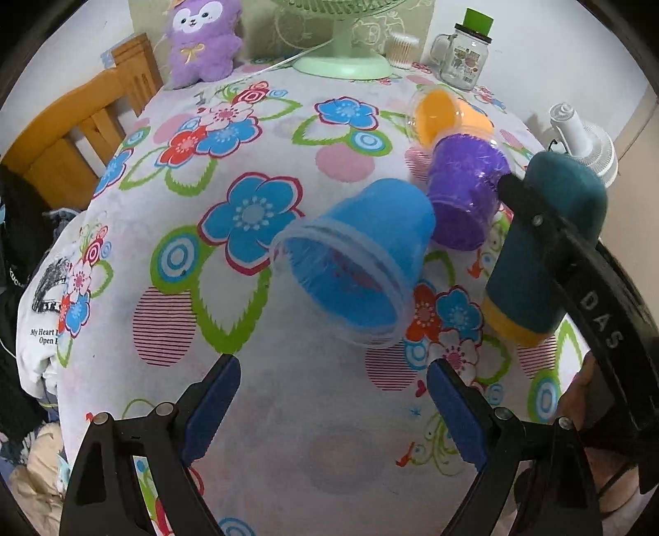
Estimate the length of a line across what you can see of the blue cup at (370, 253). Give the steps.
Actual size ≈ 9.3 cm
Edges: (320, 307), (425, 195)
Size in the image = √((425 − 320)² + (307 − 195)²) = 154 px
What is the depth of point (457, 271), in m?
0.175
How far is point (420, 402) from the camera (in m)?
0.139
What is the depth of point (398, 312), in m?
0.103
